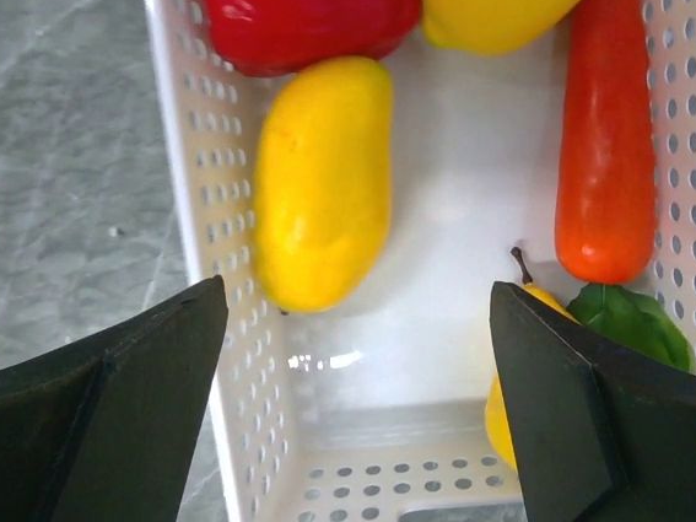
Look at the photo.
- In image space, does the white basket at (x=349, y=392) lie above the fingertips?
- no
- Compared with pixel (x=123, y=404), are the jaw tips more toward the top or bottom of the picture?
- top
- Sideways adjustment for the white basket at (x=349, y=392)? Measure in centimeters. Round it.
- left 1 cm
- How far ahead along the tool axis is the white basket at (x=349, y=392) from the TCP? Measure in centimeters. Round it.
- about 3 cm
